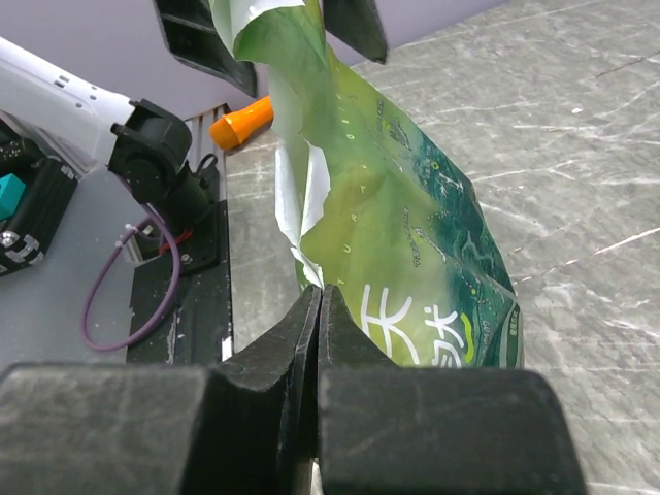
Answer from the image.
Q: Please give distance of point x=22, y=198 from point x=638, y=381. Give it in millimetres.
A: 772
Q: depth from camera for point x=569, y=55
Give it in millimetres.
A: 527
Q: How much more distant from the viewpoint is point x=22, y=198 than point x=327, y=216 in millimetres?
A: 451
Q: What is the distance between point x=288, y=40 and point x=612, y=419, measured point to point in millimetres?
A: 295
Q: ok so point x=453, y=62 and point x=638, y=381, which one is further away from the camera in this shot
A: point x=453, y=62
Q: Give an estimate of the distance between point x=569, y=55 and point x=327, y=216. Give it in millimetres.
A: 542
